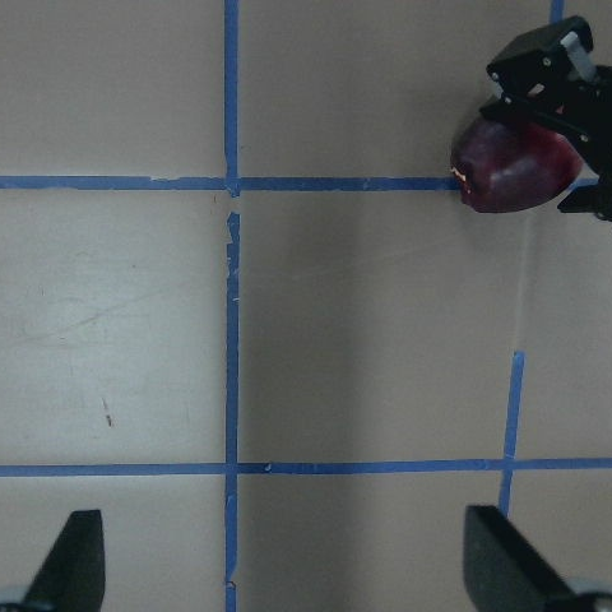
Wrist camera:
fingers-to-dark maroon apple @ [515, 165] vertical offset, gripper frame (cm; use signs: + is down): -12.7
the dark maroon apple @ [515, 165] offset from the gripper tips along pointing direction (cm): 26.4
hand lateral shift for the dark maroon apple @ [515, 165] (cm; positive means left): -17.9
